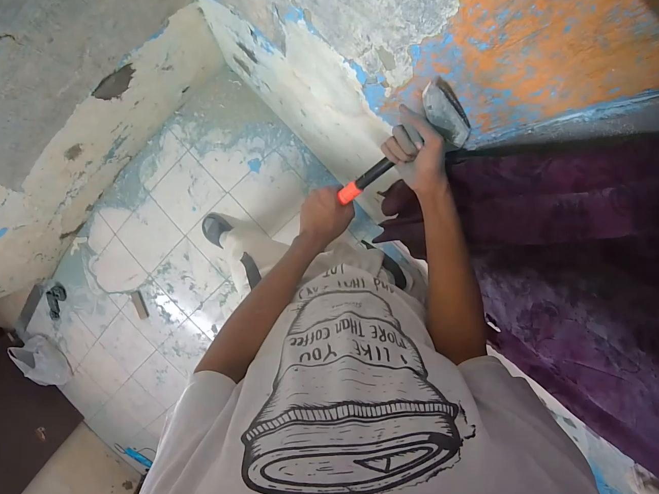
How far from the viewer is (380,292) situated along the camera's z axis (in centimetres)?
44.3

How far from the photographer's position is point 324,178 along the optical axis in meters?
1.507

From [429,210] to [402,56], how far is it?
223mm

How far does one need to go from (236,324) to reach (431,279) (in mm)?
285

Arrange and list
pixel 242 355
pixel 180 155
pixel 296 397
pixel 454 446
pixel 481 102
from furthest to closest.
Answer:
1. pixel 180 155
2. pixel 242 355
3. pixel 481 102
4. pixel 296 397
5. pixel 454 446

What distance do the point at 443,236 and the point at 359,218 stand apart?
3.620 ft

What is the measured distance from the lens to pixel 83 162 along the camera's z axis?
3.200 ft

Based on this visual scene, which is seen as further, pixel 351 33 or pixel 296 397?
pixel 351 33

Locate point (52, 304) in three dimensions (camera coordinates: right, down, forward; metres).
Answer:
(-1.687, 0.344, 1.331)

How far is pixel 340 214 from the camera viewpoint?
20.53 inches

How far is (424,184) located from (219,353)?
36.5 cm

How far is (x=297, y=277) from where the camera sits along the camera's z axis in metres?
0.478

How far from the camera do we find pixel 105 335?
140.9cm

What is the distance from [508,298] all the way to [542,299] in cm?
9.5

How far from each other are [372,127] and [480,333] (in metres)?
0.477

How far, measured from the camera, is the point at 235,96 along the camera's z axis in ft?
4.455

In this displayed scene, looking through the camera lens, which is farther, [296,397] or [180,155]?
[180,155]

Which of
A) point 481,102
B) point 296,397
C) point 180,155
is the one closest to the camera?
point 296,397

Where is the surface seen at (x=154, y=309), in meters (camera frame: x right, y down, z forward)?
(-0.912, 0.324, 1.438)

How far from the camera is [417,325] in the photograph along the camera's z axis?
0.406 meters

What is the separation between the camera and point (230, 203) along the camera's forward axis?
4.849 feet

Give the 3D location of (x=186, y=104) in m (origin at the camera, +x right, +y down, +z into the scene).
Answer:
(-0.706, -0.721, 1.338)
